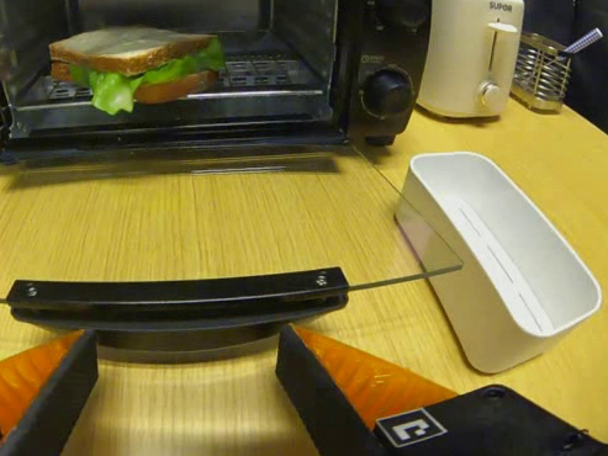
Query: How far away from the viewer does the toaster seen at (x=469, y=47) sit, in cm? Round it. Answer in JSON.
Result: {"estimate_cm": 31}
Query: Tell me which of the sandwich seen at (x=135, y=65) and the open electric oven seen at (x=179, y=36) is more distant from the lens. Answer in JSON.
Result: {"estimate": "open electric oven"}
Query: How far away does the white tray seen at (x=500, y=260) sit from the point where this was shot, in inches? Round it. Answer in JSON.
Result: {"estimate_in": 9}
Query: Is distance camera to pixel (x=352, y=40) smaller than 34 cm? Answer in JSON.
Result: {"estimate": true}
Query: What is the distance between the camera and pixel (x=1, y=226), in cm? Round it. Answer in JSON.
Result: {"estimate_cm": 20}
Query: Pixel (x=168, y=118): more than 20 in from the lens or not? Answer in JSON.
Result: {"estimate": false}
